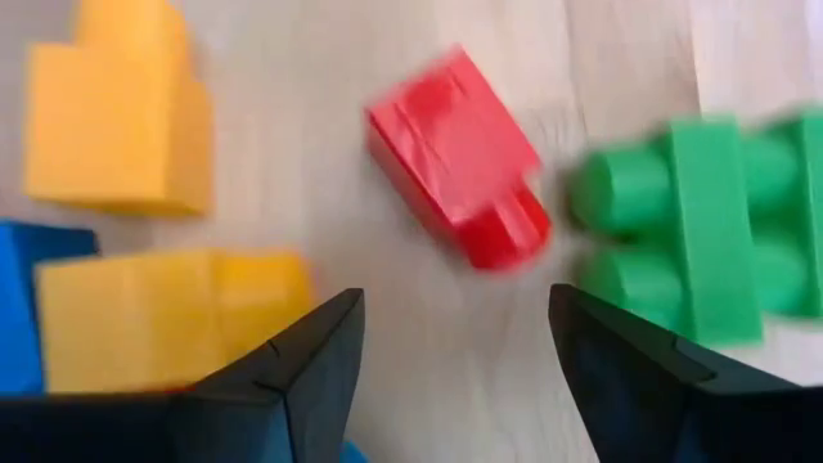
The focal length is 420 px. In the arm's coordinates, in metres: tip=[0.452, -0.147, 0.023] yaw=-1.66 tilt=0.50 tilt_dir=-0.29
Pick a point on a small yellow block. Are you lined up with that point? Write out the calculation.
Small yellow block: at (158, 315)
Where the gripper would land: (438, 300)
Offset right in the image ~ -0.070 m
Offset up in the image ~ -0.001 m
Image right, in the arm's axes = (cos(yaw), sin(yaw)) = (cos(-1.66), sin(-1.66)) = (-0.089, -0.996)
Image up, in the arm's axes = (-sin(yaw), cos(yaw)) = (0.996, -0.089)
Move = offset right * image right + offset up * image up = -0.070 * (-0.089, -0.996) + (-0.001) * (0.996, -0.089) = (0.005, 0.070) m
Goal = tip + move = (0.452, -0.147) + (0.005, 0.070) = (0.457, -0.077) m
Distance to move = sqrt(0.005**2 + 0.070**2) = 0.070 m
Lined up (within 0.02 m)? 0.070 >= 0.02, so no
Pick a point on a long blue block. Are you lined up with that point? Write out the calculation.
Long blue block: at (32, 243)
Where the gripper would land: (438, 300)
Offset right in the image ~ -0.104 m
Offset up in the image ~ 0.015 m
Image right, in the arm's axes = (cos(yaw), sin(yaw)) = (cos(-1.66), sin(-1.66)) = (-0.089, -0.996)
Image up, in the arm's axes = (-sin(yaw), cos(yaw)) = (0.996, -0.089)
Move = offset right * image right + offset up * image up = -0.104 * (-0.089, -0.996) + 0.015 * (0.996, -0.089) = (0.024, 0.102) m
Goal = tip + move = (0.452, -0.147) + (0.024, 0.102) = (0.476, -0.045) m
Distance to move = sqrt(0.024**2 + 0.102**2) = 0.105 m
Lined up (within 0.02 m)? 0.105 >= 0.02, so no
